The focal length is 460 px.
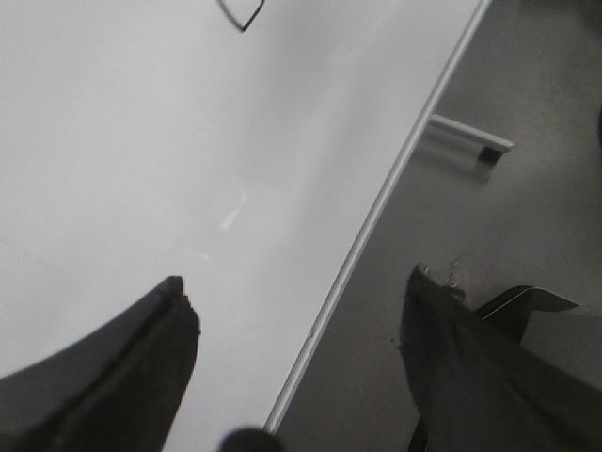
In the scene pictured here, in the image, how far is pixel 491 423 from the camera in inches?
2.89

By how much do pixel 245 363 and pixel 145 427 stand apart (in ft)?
1.042

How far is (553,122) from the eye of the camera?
129.2cm

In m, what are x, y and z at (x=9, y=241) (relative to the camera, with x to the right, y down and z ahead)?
(-0.160, 0.020, 0.256)

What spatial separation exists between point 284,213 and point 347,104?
0.398 ft

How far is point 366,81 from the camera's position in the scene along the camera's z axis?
445 mm

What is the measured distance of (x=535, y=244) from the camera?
1.178 m

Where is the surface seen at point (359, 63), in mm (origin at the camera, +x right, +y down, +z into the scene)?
(54, -133, 434)

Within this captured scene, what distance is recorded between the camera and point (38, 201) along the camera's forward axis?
26.3cm

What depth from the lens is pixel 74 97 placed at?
0.269 meters

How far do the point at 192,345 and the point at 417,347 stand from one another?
52 mm

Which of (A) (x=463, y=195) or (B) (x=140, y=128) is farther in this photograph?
(A) (x=463, y=195)

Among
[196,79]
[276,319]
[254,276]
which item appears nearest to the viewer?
[196,79]

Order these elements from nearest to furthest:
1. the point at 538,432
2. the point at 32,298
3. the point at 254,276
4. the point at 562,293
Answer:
1. the point at 538,432
2. the point at 32,298
3. the point at 254,276
4. the point at 562,293

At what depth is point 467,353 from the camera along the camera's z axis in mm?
83

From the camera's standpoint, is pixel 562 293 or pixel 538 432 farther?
pixel 562 293

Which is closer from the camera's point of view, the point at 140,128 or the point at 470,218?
the point at 140,128

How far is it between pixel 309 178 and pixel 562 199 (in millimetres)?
1051

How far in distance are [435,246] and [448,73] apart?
0.718 metres

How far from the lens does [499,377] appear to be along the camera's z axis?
0.238 feet

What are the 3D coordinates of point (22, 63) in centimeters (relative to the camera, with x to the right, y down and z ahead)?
(-14.9, -7.5, 24.8)

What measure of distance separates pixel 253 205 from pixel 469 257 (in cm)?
93.5

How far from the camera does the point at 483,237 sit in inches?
46.74
